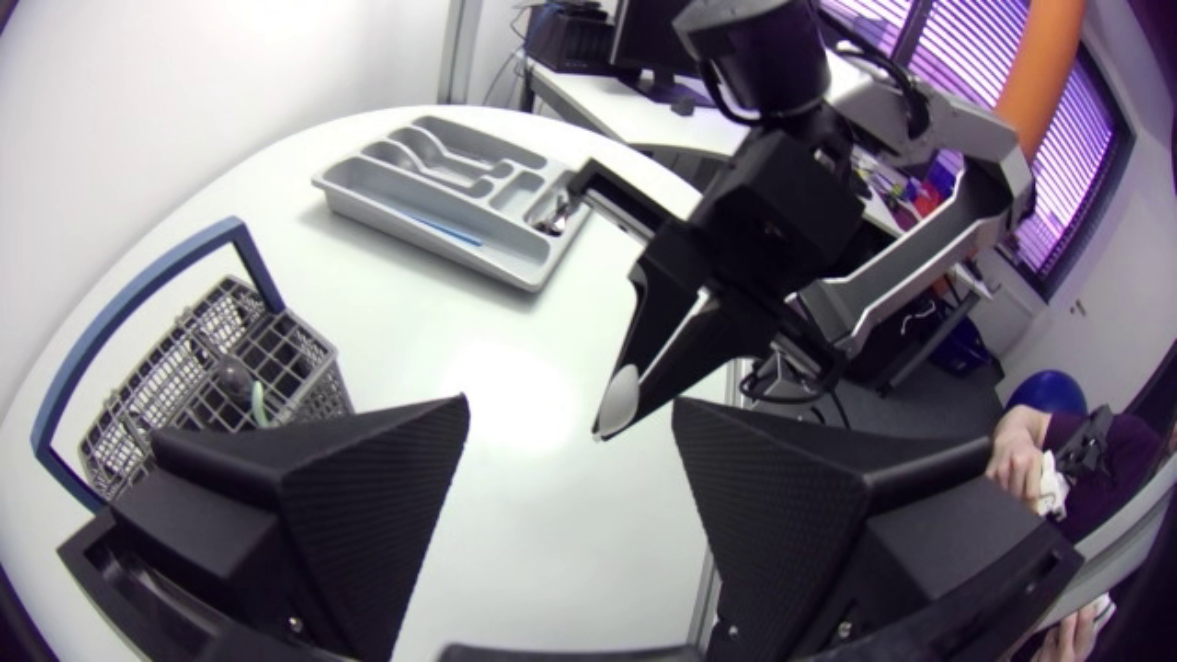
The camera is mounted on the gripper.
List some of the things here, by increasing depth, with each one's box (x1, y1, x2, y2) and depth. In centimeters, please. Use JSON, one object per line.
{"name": "white desk", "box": [0, 107, 706, 662], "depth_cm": 30.7}
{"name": "gray cutlery tray", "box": [313, 116, 590, 291], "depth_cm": 58.8}
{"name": "black computer monitor", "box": [611, 0, 714, 107], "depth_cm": 103.1}
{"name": "white desk", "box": [528, 59, 748, 160], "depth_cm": 106.1}

